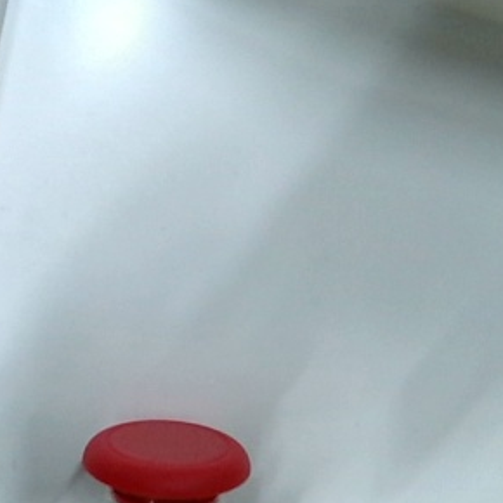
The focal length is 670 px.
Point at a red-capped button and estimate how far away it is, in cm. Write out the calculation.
Position in the image: (160, 463)
Edges: (83, 461), (248, 470)
Apparent size = √((248 − 83)² + (470 − 461)²) = 165 px
Real size ≈ 3.9 cm
Distance = focal length × real size / apparent size = 670 × 3.9 / 165 = 15.8 cm
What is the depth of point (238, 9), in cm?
17.2
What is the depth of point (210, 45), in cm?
17.2
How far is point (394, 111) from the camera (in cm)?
17.8
